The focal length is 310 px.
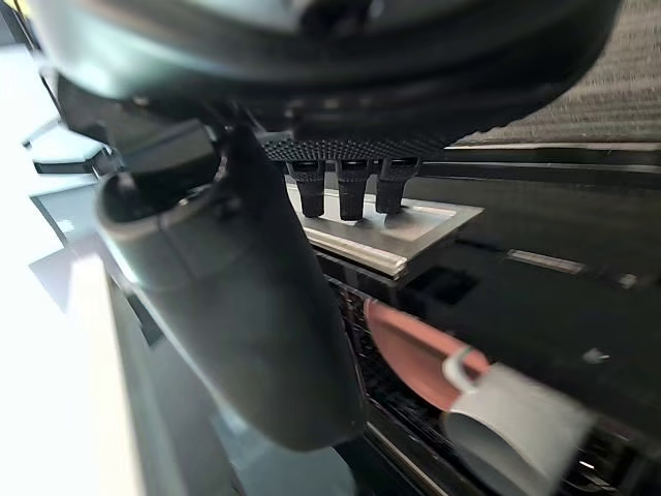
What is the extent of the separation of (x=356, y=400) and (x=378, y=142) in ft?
0.196

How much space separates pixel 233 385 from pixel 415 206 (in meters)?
0.129

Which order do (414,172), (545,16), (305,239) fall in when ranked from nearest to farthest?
(545,16), (305,239), (414,172)

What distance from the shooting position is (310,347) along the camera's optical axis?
0.202 ft

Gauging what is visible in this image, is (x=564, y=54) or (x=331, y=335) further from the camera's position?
(x=331, y=335)

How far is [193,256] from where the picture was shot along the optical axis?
4.6 centimetres

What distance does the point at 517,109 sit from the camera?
0.051 meters

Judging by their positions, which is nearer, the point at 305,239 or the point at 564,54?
the point at 564,54

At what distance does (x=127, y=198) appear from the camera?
0.157 ft

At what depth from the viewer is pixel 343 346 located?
71 millimetres

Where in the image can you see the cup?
[516, 426]

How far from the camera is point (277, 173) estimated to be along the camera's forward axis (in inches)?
2.20

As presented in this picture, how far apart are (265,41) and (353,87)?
0.014 meters

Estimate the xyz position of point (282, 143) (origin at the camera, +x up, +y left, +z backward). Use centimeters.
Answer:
(2.3, 1.1, -6.5)

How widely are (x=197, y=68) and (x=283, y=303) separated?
3.8 cm

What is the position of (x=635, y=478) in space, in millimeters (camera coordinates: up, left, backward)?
(-115, -153, -150)

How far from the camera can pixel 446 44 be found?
1.67 inches

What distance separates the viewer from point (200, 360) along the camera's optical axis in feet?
0.180
